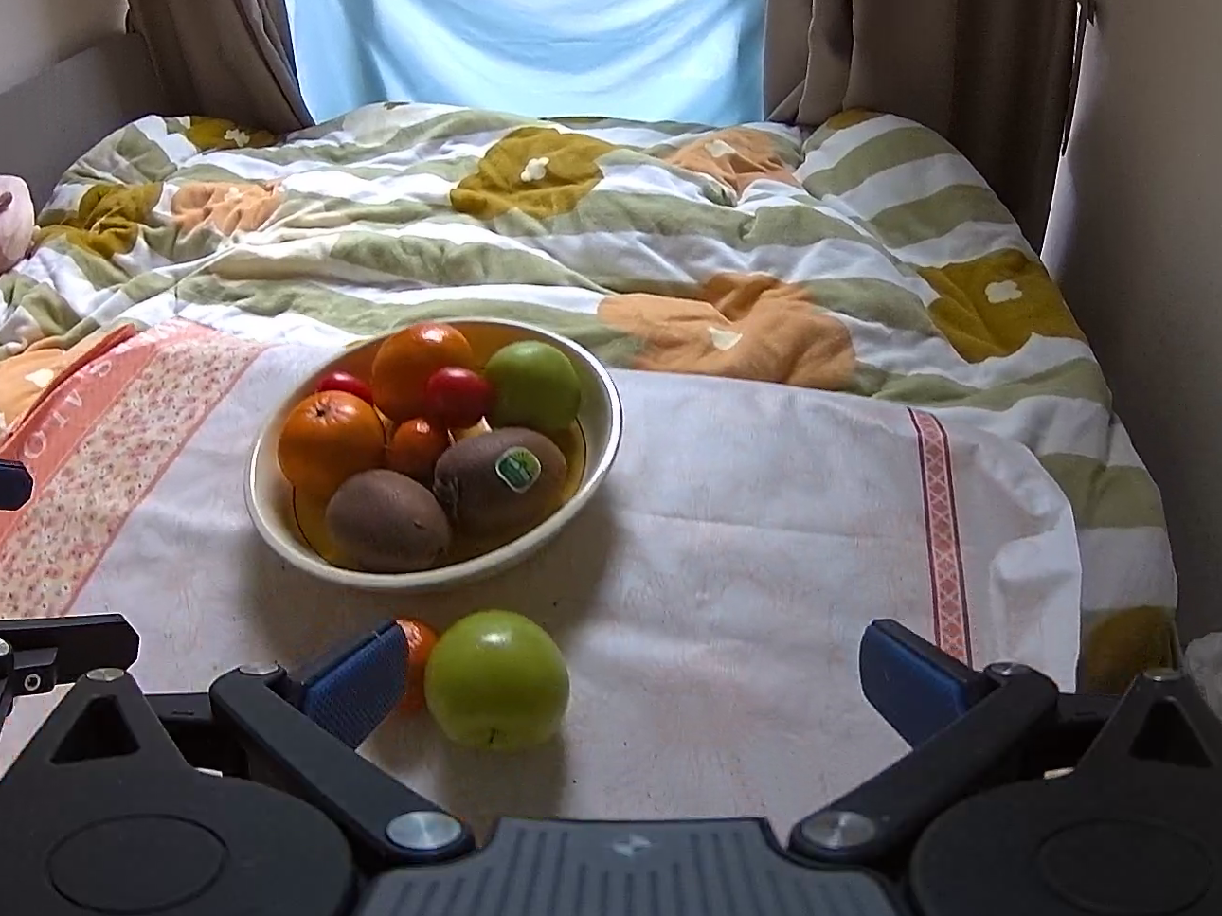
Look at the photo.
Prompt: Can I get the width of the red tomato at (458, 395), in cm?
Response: 3.5

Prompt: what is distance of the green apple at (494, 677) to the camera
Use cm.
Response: 23.6

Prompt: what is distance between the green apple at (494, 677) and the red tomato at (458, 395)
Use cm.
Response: 15.5

